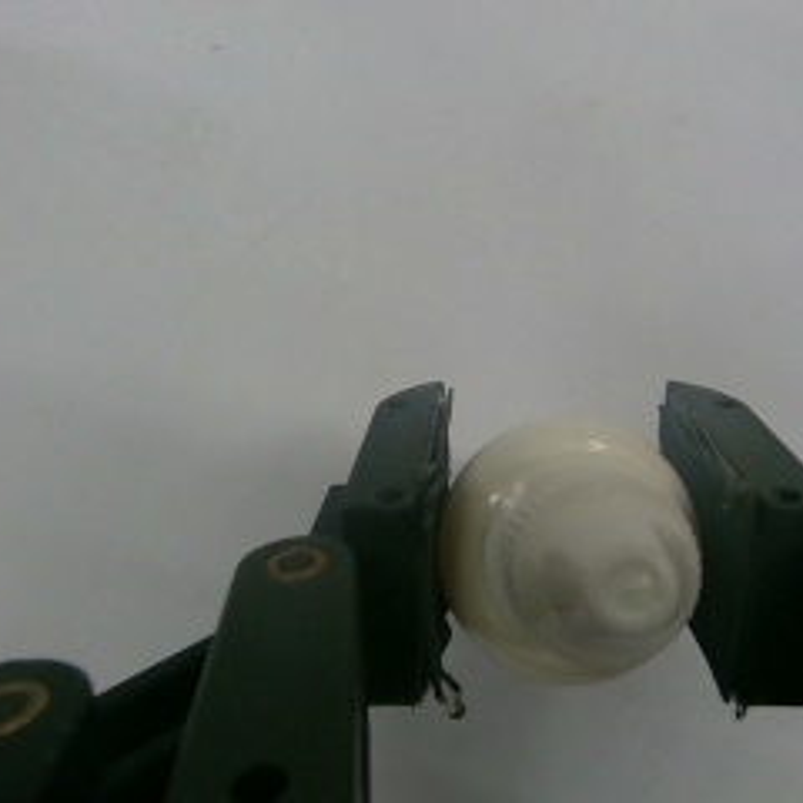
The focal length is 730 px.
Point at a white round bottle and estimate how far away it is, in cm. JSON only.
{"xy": [573, 567], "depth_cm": 7.0}
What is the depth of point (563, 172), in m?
0.151
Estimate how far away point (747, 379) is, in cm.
14.7
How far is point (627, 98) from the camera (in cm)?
15.4
